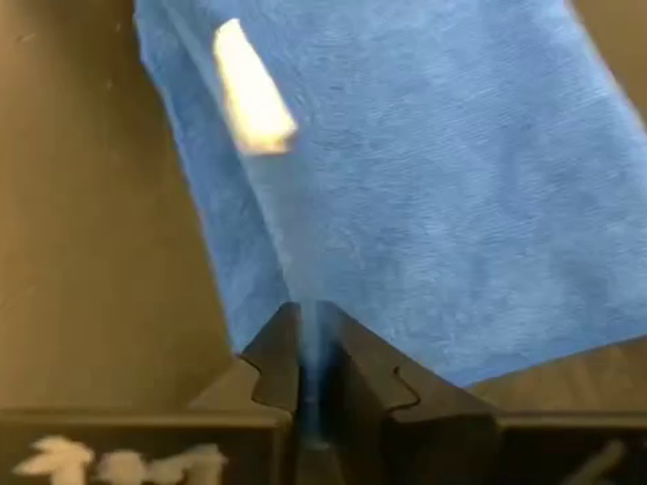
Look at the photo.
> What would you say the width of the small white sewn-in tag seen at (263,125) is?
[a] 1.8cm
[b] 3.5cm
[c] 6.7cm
[a]
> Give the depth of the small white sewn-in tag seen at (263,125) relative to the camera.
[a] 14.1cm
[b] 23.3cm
[a]
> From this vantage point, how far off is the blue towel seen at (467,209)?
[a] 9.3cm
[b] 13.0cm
[b]
